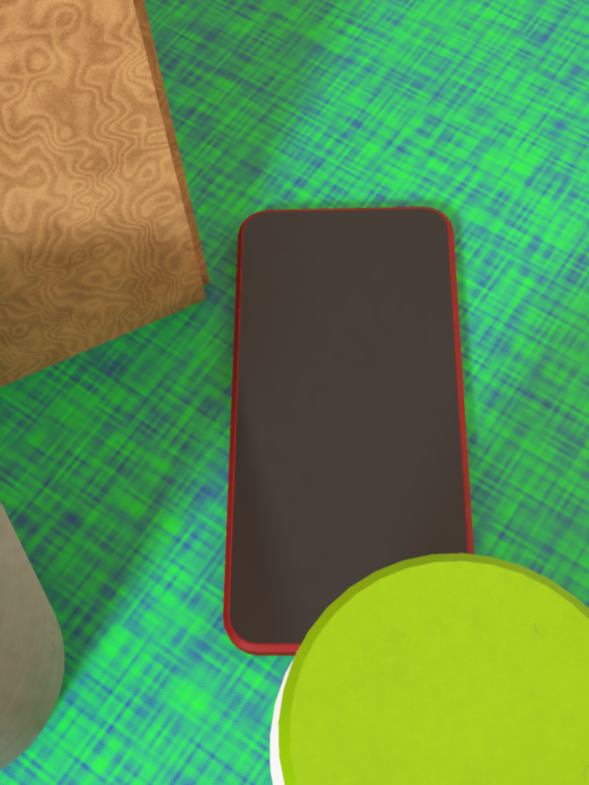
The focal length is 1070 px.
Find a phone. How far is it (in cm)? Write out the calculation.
Position in the image: (340, 412)
Endpoints: (230, 430), (465, 430)
Size in the image = 465 − 230 = 235 px
True size ≈ 7.0 cm
Depth = focal length × true size / size in the image = 1070 × 7.0 / 235 = 31.9 cm
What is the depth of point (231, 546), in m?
0.307
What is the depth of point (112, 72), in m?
0.251
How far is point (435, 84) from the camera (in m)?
0.386
